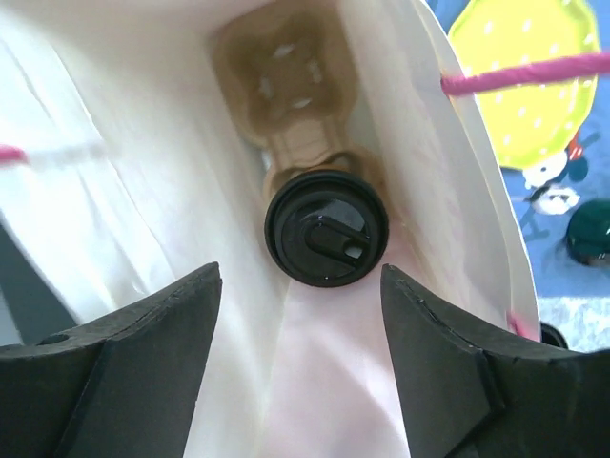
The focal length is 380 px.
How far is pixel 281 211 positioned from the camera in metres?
0.266

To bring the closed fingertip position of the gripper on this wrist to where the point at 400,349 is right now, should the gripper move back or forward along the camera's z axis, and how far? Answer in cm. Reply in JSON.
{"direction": "back", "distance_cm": 3.6}

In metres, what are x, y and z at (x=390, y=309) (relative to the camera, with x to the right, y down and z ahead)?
(0.027, 0.028, 0.127)

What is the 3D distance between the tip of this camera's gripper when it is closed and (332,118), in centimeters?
21.1

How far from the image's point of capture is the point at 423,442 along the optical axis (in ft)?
0.295

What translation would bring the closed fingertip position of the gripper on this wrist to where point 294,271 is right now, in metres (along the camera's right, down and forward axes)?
(-0.007, 0.014, 0.127)

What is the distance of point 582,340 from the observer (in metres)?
0.529

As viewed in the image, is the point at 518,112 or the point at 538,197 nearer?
the point at 518,112

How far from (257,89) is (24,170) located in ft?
0.749

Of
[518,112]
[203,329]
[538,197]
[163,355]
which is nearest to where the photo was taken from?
[163,355]

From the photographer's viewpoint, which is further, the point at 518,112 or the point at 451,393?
the point at 518,112

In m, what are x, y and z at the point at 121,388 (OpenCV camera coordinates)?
(-0.038, 0.032, 0.073)

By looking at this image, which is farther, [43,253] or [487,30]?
[487,30]

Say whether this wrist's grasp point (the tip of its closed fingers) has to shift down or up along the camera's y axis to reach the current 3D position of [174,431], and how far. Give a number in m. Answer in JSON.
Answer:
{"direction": "down", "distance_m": 0.037}

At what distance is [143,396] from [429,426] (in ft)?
0.213

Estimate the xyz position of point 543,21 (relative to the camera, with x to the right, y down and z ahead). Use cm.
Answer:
(24.6, -21.8, 39.3)

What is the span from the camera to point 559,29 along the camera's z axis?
39.9 centimetres

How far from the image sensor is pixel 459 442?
0.234 feet

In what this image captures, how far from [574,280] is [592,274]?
31 mm

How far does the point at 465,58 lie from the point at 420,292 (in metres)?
0.357

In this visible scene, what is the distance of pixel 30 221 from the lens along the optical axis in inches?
4.36

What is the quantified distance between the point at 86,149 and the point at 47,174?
0.075 ft

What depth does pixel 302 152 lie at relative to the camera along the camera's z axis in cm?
33.0

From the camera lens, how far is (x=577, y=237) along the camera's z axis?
45.9 cm

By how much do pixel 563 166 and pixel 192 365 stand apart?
48.8cm

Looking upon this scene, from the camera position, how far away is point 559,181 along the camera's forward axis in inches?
17.72

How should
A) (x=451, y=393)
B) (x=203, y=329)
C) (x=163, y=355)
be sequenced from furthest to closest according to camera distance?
(x=203, y=329) → (x=163, y=355) → (x=451, y=393)
